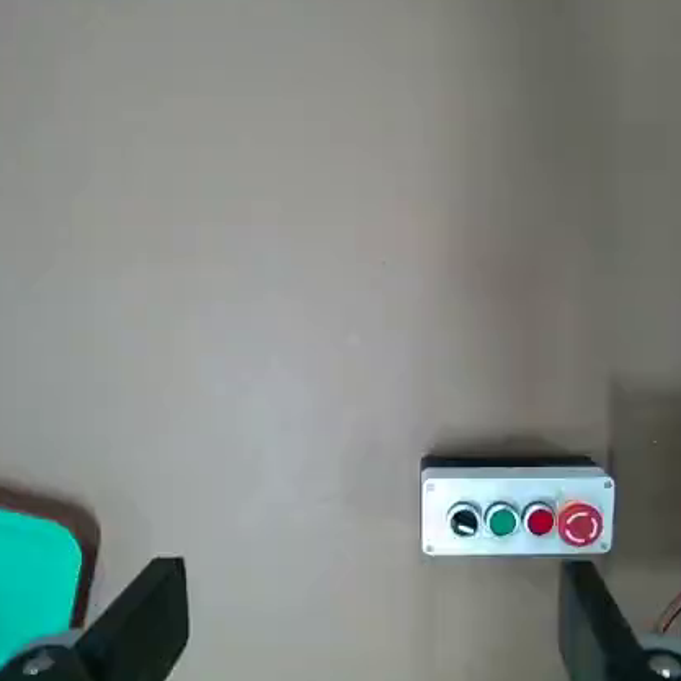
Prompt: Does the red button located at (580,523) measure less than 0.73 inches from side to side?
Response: nope

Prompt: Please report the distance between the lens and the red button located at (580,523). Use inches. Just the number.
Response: 21.5

